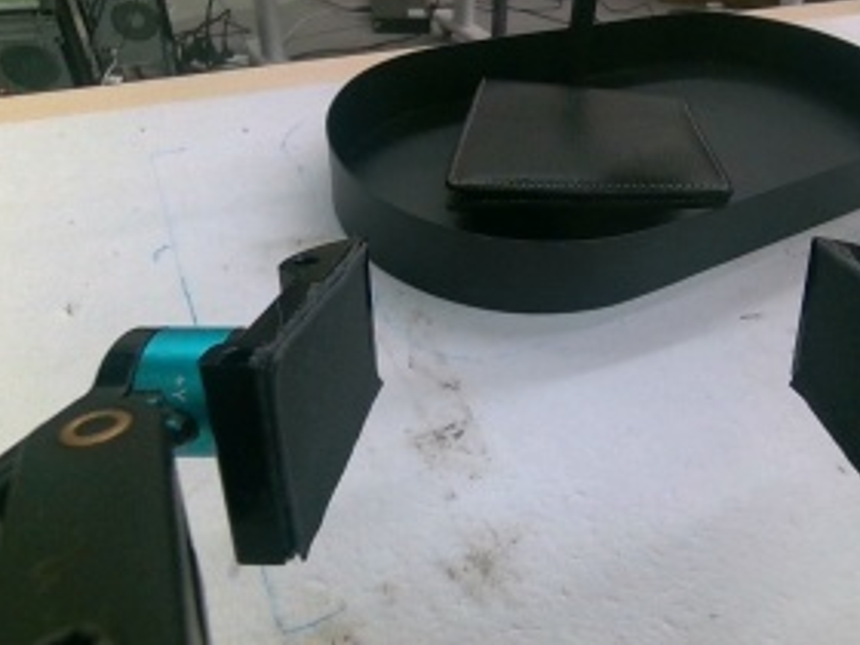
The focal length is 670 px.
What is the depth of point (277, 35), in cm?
165.2
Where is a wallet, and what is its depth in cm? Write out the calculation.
Position in the image: (585, 142)
Opposite edges: (462, 136), (713, 156)
Size in the image = sqrt((713 - 462)^2 + (156 - 136)^2) = 252 px
Physical size ≈ 9.6 cm
Depth = focal length * physical size / size in the image = 670 * 9.6 / 252 = 25.5 cm
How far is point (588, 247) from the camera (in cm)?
20.6
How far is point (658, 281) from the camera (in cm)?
23.3
